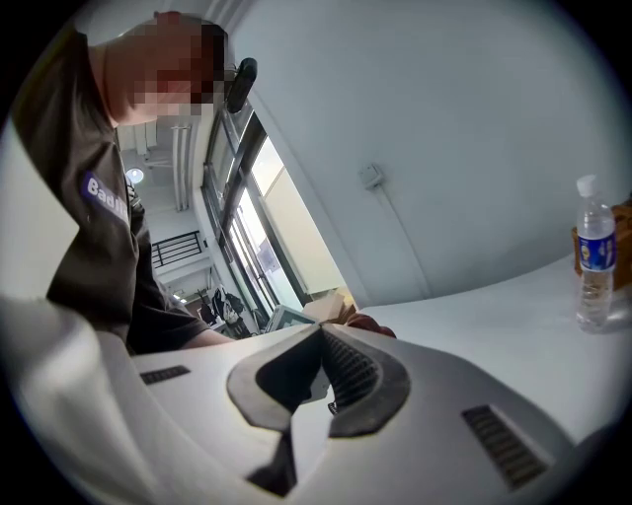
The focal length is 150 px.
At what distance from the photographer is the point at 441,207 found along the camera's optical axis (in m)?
0.41

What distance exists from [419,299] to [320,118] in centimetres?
93.3

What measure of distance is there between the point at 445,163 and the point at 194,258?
5.27 meters

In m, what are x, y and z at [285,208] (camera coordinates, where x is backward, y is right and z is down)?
(-1.407, -0.310, -0.414)

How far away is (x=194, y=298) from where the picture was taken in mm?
3775

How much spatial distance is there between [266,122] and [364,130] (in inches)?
28.35

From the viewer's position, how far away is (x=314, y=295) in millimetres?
1568

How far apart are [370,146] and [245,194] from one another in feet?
6.07

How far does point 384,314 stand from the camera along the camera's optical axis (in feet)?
1.71

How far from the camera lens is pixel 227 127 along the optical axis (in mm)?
1643

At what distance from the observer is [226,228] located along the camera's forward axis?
263.9cm

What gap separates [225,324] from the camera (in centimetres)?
277.1

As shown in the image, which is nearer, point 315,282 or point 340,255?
point 340,255

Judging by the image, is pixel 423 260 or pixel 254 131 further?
pixel 254 131

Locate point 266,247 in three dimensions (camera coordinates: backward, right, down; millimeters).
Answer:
(-1834, -655, -48)

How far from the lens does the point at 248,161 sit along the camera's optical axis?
1.53m

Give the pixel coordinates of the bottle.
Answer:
[596,257]

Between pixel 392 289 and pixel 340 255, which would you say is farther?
pixel 340 255
